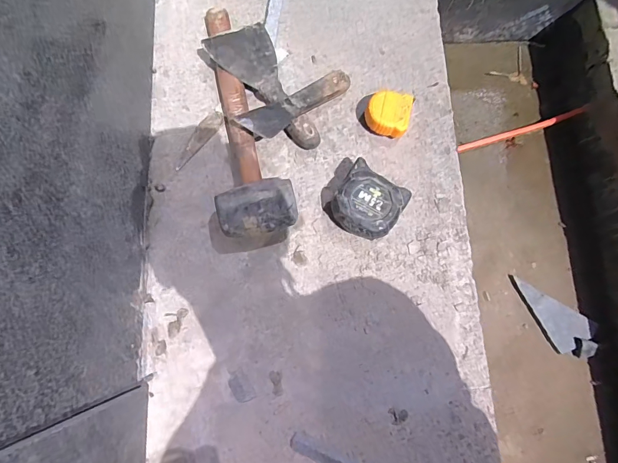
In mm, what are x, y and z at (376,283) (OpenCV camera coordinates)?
(87, 67, 489)

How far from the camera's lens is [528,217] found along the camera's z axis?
1.26 meters

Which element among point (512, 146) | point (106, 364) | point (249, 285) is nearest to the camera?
point (106, 364)

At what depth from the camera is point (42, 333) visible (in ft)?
0.97

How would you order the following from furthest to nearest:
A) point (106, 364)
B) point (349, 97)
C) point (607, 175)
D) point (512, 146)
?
point (512, 146) → point (607, 175) → point (349, 97) → point (106, 364)

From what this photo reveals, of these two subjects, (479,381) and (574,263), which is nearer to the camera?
(479,381)

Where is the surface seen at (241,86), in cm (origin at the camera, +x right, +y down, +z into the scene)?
(-9.1, -19.6, 51.3)

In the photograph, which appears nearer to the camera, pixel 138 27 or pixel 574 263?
pixel 138 27

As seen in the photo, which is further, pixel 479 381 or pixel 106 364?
pixel 479 381

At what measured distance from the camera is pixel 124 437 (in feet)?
1.29

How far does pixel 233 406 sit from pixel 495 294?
1.02m

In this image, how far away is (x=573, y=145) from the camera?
123.2 cm

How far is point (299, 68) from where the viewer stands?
1.815 ft

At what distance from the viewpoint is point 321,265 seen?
0.49m

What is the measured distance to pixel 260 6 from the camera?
0.57 m

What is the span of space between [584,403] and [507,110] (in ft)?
3.23

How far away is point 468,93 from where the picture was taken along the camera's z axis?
1.35 metres

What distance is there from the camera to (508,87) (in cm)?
138.9

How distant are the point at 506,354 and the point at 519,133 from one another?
752 mm

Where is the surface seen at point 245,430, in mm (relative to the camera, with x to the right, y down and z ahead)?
(-76, 238, 454)

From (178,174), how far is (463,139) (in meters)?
1.11

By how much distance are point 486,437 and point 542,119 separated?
1.26 meters

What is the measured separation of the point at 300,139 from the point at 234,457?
40.0 cm
